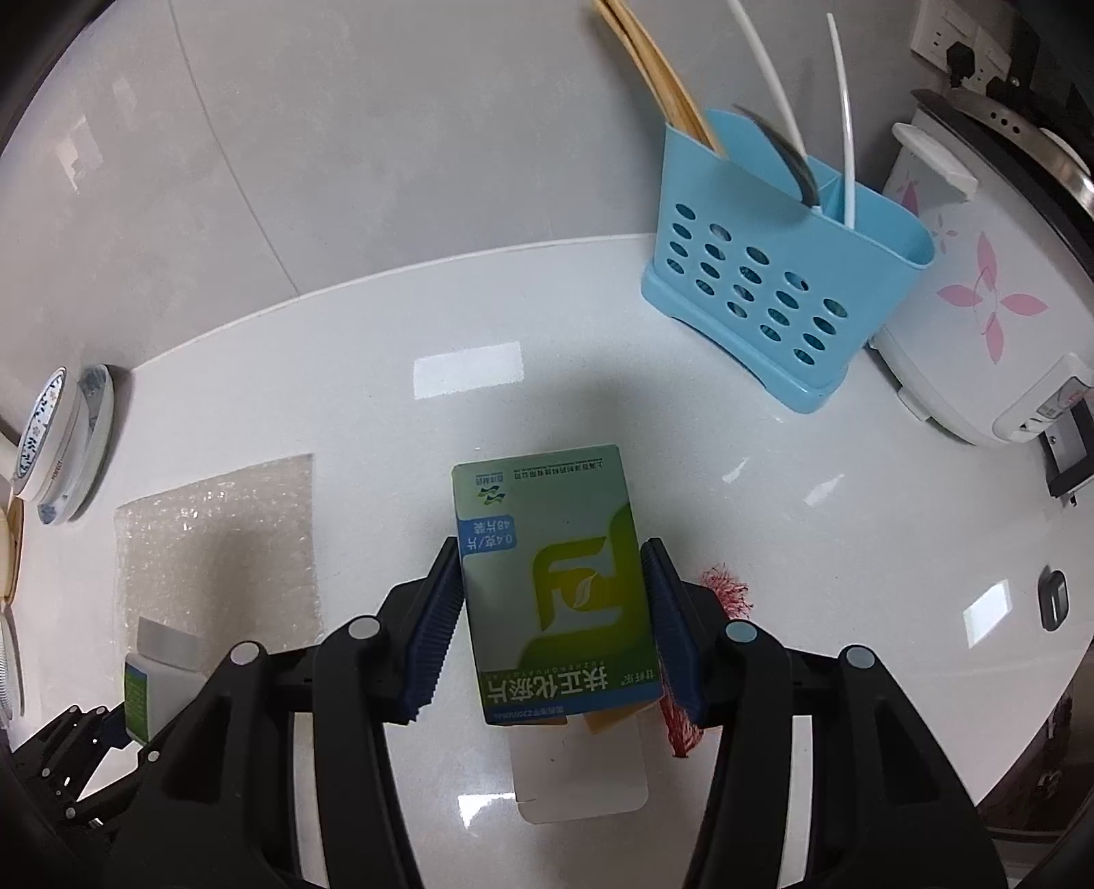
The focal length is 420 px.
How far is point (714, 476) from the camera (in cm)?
22.5
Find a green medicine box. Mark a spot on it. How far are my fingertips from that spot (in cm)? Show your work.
Where the fingertips would meet: at (561, 562), depth ≈ 12.9 cm
Green medicine box: at (548, 544), depth ≈ 10.8 cm
Ahead = object depth − fingertip depth = 10.8 − 12.9 = -2.1 cm
Right of the fingertips ≈ -0.3 cm
Down from the fingertips ≈ -1.1 cm
Distance = √(ahead² + right² + down²) = √((-2.1)² + (-0.3)² + (-1.1)²) = 2.4 cm
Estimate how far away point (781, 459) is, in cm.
22.9
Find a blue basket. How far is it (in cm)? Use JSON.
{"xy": [769, 275], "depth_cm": 19.3}
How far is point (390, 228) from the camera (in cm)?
27.2
